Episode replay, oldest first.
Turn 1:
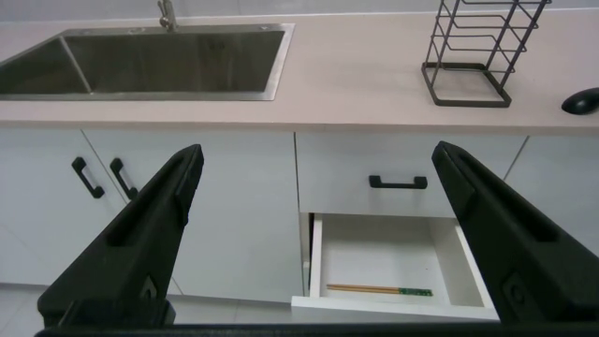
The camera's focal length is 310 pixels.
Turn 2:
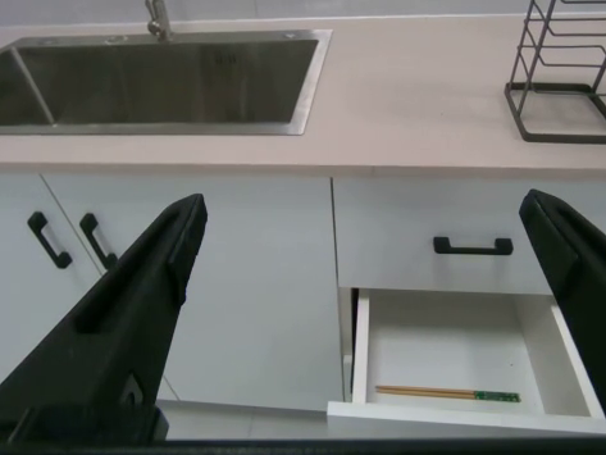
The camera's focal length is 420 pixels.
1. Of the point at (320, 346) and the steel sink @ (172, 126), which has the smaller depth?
The closer one is the steel sink @ (172, 126).
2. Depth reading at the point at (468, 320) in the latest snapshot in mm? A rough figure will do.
About 790 millimeters.
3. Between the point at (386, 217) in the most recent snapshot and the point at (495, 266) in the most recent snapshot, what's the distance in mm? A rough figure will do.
roughly 184 millimeters
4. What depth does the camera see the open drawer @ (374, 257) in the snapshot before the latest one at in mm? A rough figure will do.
It's about 772 millimeters away.
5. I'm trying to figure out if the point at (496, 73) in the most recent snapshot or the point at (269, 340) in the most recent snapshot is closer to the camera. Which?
I'd say the point at (496, 73) in the most recent snapshot.
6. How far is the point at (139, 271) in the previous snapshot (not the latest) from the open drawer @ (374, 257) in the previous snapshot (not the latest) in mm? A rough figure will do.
They're about 756 millimeters apart.
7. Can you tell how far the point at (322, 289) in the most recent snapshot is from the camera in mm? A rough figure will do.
The point at (322, 289) in the most recent snapshot sits about 663 millimeters away.
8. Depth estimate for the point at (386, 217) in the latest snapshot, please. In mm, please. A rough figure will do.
Roughly 552 millimeters from the viewpoint.
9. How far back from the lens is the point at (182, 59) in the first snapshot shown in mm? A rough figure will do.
910 millimeters, roughly.
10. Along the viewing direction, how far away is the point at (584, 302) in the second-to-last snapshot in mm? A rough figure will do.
Approximately 63 millimeters.
